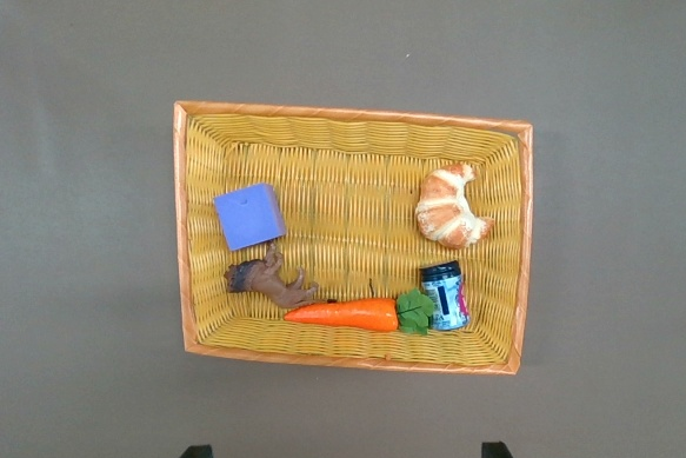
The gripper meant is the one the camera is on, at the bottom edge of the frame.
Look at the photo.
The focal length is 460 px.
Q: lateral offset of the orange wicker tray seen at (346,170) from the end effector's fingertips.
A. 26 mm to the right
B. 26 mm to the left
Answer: B. 26 mm to the left
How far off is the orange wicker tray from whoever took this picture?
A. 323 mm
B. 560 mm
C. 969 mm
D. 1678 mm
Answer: B. 560 mm
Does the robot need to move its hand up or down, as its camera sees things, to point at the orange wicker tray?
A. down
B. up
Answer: B. up
